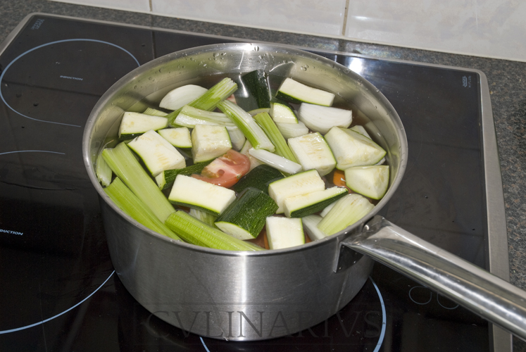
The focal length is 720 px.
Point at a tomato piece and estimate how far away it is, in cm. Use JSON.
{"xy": [225, 169], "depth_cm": 49.0}
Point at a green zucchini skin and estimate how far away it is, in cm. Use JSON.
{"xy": [249, 211], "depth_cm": 45.6}
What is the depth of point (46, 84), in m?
0.605
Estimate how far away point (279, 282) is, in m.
0.409
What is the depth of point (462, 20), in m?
0.657
